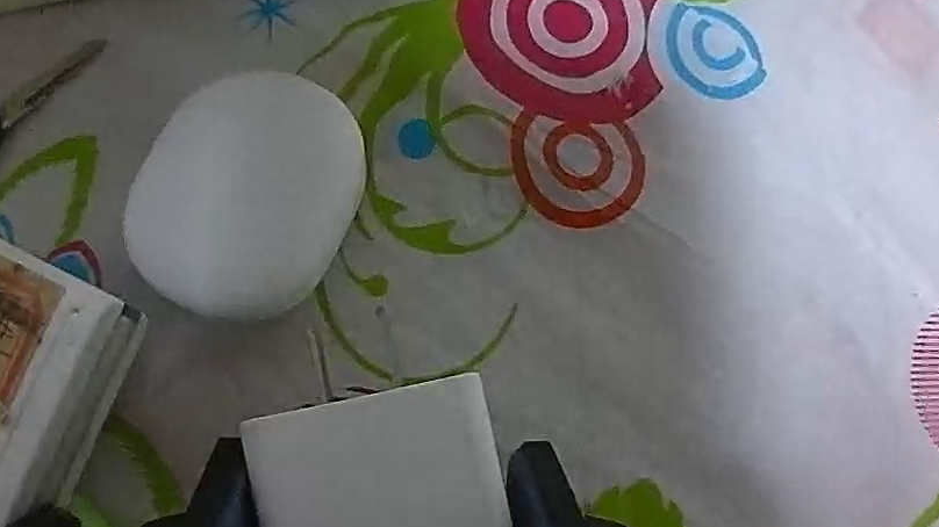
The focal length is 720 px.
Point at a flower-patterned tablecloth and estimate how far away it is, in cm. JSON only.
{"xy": [798, 185], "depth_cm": 14.2}
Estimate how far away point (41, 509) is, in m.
0.114
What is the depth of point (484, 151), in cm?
15.4
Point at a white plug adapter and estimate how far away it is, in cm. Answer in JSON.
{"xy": [389, 517], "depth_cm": 10.2}
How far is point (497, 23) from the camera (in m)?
0.162
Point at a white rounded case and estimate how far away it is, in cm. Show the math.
Pixel: (246, 192)
Edge pixels: (188, 310), (304, 79)
Apparent size = √((304 - 188)² + (310 - 79)²) = 258 px
True size ≈ 5.4 cm
Depth = focal length · true size / apparent size = 720 · 5.4 / 258 = 15.1 cm
